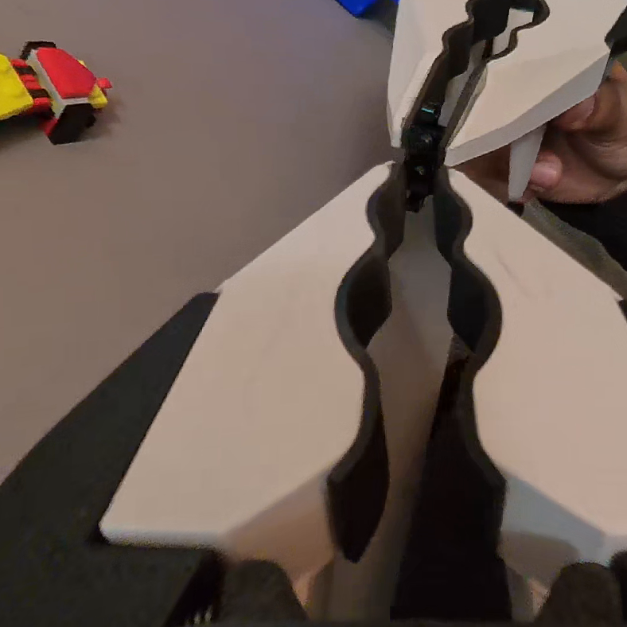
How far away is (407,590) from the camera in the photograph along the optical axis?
201 mm

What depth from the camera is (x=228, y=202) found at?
0.793 ft

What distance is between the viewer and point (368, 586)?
0.671 feet

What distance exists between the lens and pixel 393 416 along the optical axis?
243 millimetres

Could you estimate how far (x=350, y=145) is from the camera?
308mm
